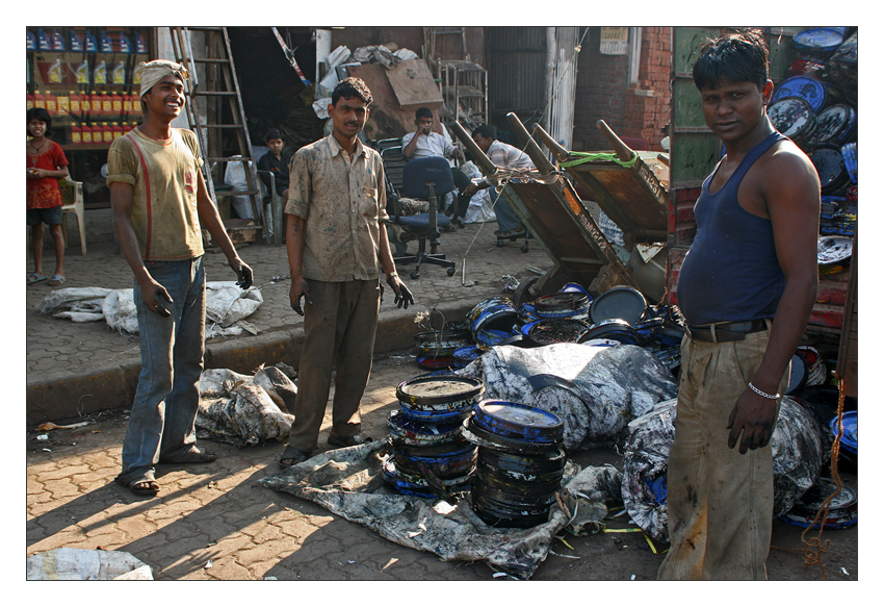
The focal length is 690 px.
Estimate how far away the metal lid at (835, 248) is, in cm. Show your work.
Endpoints: (817, 249), (852, 249)
Physical span ≈ 24.6 cm
Span in the image = 852 - 817 = 35 px
Distance = focal length · physical span / span in the image = 690 · 24.6 / 35 = 485.0 cm
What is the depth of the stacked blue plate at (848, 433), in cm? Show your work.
Endpoints: (854, 411), (854, 462)
Physical span ≈ 28.3 cm
Span in the image = 462 - 411 = 51 px
Distance = focal length · physical span / span in the image = 690 · 28.3 / 51 = 382.9 cm
